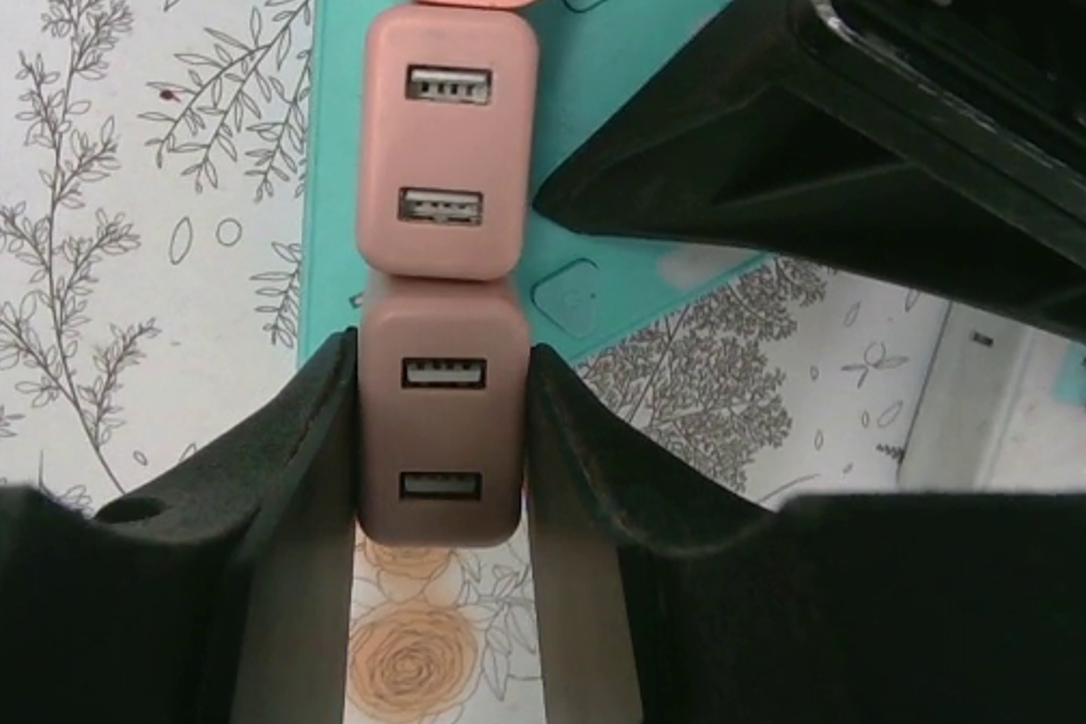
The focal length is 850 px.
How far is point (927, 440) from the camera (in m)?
0.24
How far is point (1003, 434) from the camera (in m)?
0.22
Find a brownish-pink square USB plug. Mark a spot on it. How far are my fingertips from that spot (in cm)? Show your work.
Where the fingertips would meet: at (446, 357), depth ≈ 14.9 cm
Brownish-pink square USB plug: at (449, 70), depth ≈ 12.3 cm
Ahead = object depth - fingertip depth = 12.3 - 14.9 = -2.6 cm
Right of the fingertips ≈ 0.1 cm
Down from the fingertips ≈ -4.5 cm
Straight-line distance = √(ahead² + right² + down²) = √((-2.6)² + 0.1² + (-4.5)²) = 5.2 cm
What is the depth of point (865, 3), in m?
0.10
